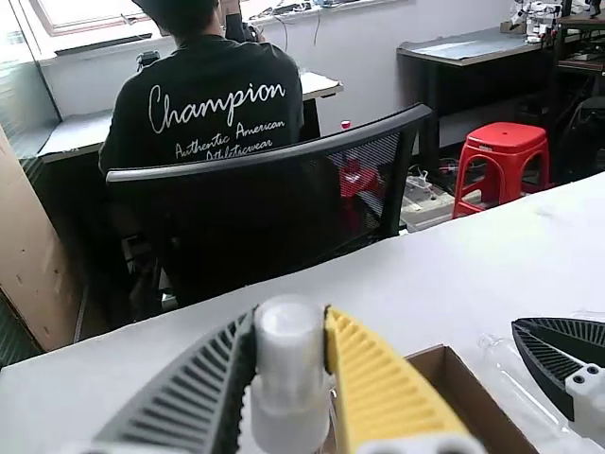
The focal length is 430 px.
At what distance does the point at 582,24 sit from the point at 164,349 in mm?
1988

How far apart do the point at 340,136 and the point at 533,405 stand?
14.74 inches

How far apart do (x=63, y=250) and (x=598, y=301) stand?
1.459m

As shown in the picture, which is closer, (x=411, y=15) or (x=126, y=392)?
(x=126, y=392)

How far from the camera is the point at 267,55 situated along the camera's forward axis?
95.4 cm

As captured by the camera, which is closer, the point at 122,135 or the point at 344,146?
the point at 344,146

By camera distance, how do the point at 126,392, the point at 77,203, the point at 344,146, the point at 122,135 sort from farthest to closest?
the point at 77,203 → the point at 122,135 → the point at 344,146 → the point at 126,392

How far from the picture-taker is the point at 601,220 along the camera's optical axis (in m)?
0.625

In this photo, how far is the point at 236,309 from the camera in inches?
22.63

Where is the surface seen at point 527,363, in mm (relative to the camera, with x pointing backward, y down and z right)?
(-273, 87, 143)

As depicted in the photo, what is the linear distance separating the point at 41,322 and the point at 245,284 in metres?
0.692

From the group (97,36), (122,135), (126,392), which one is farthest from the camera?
(97,36)

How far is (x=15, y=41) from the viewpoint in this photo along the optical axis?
1625 millimetres

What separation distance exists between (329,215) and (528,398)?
39.2 cm

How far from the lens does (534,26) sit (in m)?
1.945

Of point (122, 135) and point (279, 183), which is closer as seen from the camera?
point (279, 183)

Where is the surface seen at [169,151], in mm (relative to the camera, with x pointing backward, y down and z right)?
(-933, -165, -293)

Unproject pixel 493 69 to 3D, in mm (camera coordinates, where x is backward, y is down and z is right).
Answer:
(-2142, -791, 953)

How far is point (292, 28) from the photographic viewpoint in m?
1.981

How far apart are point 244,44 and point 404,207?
4.458 feet

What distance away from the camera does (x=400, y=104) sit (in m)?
2.277

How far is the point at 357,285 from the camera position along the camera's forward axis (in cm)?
58.1

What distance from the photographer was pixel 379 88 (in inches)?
86.80
